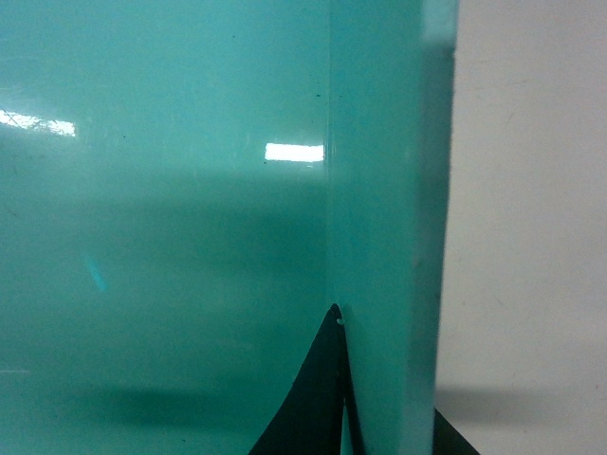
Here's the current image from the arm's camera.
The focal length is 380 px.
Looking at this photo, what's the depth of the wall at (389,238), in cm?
6.7 centimeters or so.

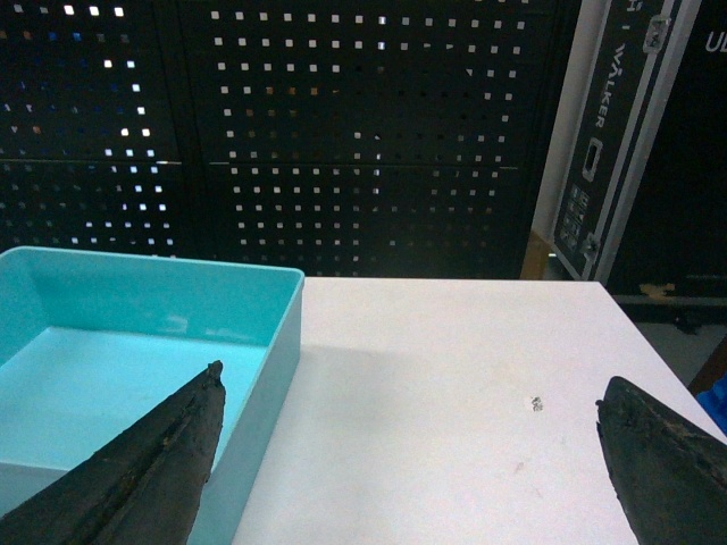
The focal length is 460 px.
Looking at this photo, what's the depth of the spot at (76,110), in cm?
75.6 centimeters or so.

